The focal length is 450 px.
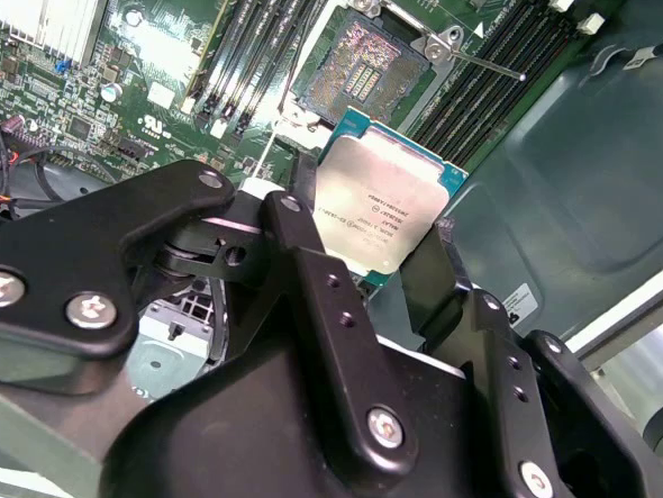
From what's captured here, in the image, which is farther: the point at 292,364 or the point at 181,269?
the point at 181,269

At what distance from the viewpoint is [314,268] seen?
0.086m

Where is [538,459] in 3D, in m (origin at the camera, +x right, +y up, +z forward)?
(0.034, -0.034, 0.073)

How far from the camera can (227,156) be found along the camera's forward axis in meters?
0.277

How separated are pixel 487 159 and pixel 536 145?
0.122ft

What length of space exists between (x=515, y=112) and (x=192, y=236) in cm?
22.3

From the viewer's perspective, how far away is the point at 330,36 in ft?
0.762

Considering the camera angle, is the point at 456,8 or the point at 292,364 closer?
the point at 292,364

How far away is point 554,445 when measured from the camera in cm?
9.9

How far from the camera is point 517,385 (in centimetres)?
8.8

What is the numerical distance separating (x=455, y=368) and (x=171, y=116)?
231 mm

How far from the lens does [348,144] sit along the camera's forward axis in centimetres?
13.6

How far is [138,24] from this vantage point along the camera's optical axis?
9.08 inches

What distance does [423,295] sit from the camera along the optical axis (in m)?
0.142

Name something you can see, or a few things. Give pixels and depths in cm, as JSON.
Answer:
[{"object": "thin locking lever", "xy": [486, 63], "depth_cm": 19.9}]

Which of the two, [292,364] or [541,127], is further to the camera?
[541,127]

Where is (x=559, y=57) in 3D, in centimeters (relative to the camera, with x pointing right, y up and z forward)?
(12.4, 10.4, 23.8)
